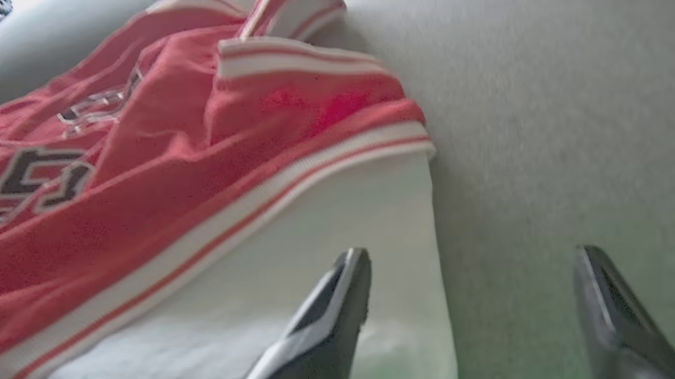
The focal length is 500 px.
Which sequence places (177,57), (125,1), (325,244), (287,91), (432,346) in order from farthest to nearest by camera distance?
(125,1)
(177,57)
(287,91)
(325,244)
(432,346)

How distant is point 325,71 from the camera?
0.736 feet

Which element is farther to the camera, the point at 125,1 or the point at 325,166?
the point at 125,1

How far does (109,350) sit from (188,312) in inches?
0.94

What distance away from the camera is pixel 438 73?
0.250 meters

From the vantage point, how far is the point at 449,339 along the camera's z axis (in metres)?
0.140

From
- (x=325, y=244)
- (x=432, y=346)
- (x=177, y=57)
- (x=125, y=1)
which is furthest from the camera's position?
(x=125, y=1)

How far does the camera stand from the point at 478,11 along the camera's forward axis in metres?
0.291

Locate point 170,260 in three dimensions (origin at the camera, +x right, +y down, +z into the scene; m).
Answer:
(-0.054, 0.024, 0.186)

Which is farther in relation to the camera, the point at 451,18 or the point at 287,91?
the point at 451,18

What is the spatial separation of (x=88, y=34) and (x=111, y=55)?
0.963 ft

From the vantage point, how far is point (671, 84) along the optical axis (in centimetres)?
18.2

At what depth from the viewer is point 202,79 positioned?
0.259m

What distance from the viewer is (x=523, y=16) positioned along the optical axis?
266 millimetres

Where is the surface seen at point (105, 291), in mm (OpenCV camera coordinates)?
(-74, 33, 188)

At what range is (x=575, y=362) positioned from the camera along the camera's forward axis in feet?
0.417

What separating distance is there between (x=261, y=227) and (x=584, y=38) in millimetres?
175

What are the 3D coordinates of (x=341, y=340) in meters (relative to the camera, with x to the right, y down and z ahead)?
(0.001, 0.025, 0.086)

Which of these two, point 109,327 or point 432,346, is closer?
point 432,346

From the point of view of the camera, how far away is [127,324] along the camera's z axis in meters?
0.176

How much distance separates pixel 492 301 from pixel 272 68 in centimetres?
13.8

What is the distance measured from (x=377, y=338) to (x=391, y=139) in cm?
7.3

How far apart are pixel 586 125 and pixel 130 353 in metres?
0.172
